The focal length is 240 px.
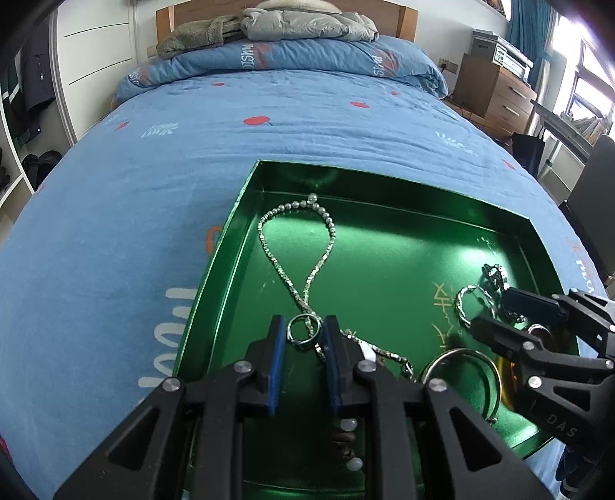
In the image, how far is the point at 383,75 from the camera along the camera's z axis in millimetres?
753

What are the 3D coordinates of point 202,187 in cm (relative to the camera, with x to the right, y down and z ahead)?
(-9.9, -6.9, 20.8)

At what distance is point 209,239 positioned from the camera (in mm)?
169

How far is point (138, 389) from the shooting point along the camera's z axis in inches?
3.88

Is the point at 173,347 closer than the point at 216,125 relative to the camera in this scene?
Yes

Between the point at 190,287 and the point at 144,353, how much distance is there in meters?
0.055

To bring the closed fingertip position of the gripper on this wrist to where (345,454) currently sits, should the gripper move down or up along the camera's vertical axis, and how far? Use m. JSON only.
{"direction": "down", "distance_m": 0.060}

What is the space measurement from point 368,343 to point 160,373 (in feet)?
0.407

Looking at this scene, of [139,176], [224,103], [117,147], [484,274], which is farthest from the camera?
[224,103]

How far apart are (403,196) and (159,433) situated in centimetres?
21.9

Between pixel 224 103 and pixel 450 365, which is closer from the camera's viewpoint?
pixel 450 365

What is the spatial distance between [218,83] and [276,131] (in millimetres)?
497

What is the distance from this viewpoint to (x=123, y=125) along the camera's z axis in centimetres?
37.0

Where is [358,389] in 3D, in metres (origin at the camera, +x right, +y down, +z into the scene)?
(0.018, 0.044, 0.070)

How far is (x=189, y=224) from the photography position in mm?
178

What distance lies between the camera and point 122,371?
103 millimetres

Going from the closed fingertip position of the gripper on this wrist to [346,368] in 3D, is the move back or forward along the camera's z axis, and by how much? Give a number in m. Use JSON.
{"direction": "back", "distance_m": 0.054}

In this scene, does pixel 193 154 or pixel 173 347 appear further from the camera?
pixel 193 154

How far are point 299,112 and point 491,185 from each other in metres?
0.349

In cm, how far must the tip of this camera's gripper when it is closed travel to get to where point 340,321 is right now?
2.3

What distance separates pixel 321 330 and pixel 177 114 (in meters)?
0.486

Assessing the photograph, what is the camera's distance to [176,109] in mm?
393

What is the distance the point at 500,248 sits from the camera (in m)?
0.185

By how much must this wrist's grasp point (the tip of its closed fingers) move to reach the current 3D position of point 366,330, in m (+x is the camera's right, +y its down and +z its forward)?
(0.037, 0.008, 0.003)

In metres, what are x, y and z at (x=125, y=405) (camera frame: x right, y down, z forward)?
(-0.108, 0.088, 0.091)

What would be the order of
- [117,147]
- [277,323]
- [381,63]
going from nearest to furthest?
[277,323] → [117,147] → [381,63]

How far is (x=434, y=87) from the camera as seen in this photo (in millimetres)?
792
